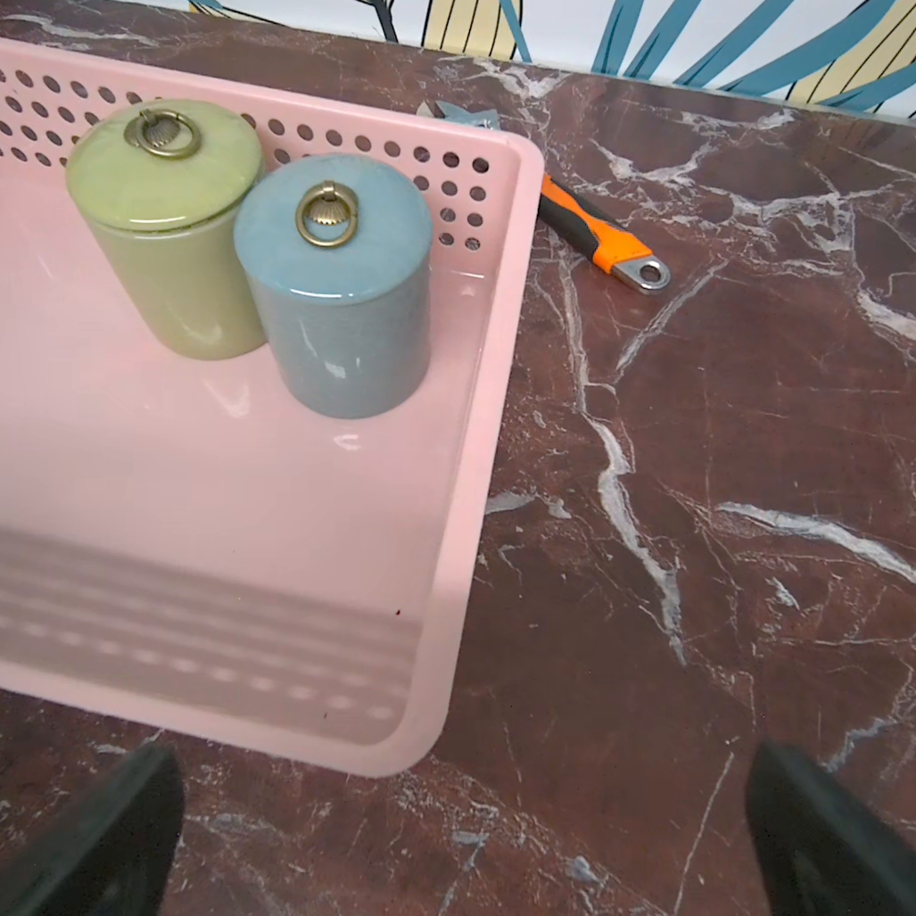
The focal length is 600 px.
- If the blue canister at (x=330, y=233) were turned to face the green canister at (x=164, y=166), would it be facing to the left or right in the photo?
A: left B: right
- A: left
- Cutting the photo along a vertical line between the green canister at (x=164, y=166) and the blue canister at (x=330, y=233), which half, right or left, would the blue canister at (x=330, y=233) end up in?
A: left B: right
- B: right
